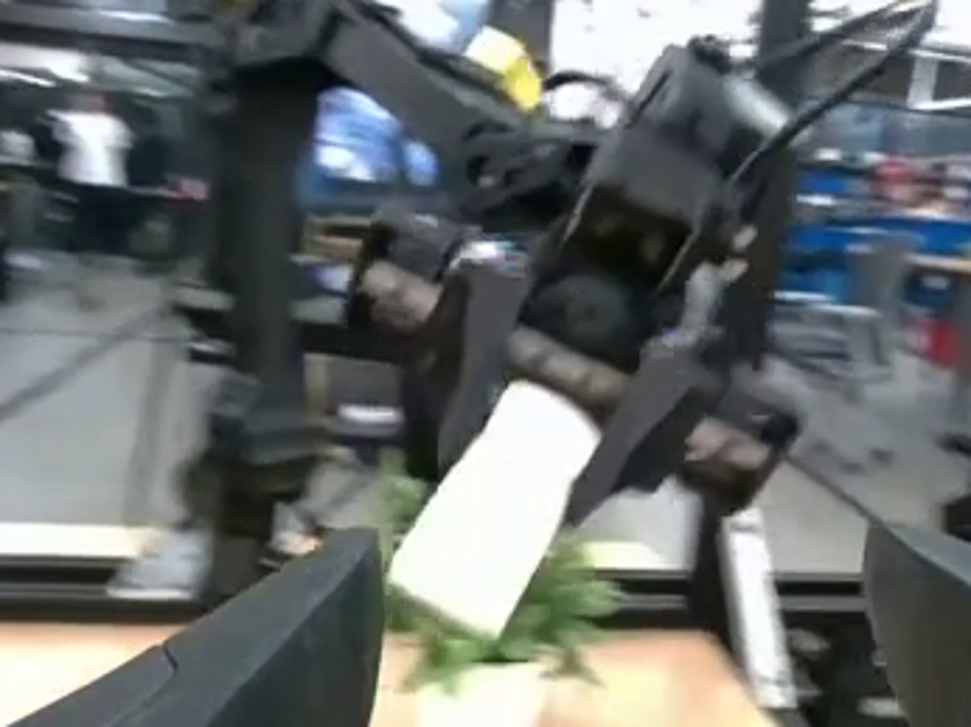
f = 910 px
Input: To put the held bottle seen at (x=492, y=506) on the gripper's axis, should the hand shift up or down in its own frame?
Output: down
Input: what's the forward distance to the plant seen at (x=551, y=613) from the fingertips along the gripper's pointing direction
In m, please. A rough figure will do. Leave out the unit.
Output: 0.33
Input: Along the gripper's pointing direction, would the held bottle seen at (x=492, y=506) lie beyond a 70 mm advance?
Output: Yes
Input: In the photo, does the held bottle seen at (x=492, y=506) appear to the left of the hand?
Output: Yes
